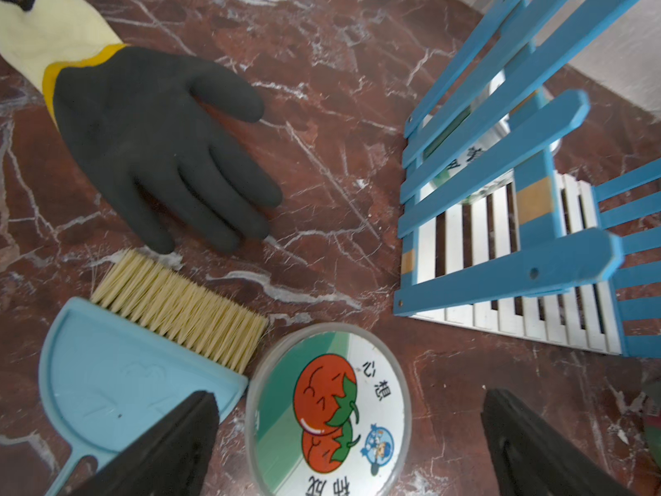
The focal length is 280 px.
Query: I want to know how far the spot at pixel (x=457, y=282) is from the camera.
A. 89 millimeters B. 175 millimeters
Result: B
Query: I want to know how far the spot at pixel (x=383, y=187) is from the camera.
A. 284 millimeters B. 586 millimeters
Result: A
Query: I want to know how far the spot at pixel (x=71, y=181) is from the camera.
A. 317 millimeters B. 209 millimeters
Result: B
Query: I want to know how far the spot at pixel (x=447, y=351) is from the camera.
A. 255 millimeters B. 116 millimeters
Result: A
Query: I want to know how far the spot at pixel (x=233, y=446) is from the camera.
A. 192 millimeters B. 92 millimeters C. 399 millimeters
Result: A
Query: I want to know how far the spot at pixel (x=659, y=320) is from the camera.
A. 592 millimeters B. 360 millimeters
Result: B
